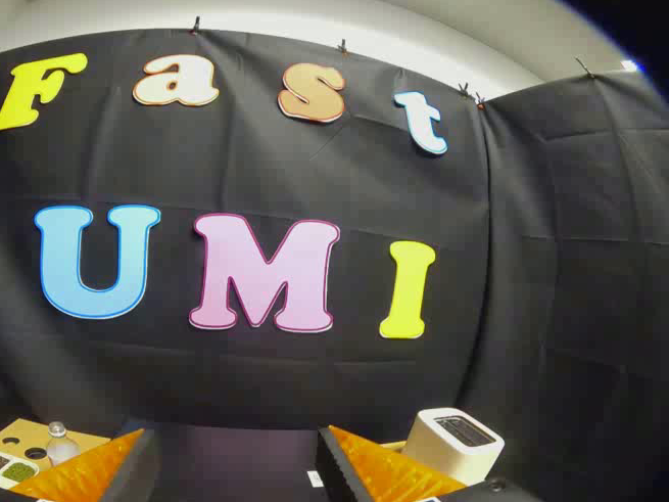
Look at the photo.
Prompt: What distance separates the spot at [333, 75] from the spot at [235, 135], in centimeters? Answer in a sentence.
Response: The spot at [333, 75] and the spot at [235, 135] sit about 43.4 cm from each other.

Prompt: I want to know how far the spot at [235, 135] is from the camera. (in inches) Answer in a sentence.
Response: The spot at [235, 135] has a depth from the camera of 31.3 in.

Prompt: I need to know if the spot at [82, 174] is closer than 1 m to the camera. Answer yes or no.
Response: yes

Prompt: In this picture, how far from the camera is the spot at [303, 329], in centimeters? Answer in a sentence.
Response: Along the camera's viewing axis, the spot at [303, 329] is 81.0 cm out.

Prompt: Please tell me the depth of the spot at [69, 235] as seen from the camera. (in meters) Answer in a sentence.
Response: Along the camera's viewing axis, the spot at [69, 235] is 0.603 m out.

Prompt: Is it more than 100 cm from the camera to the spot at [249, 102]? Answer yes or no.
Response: no

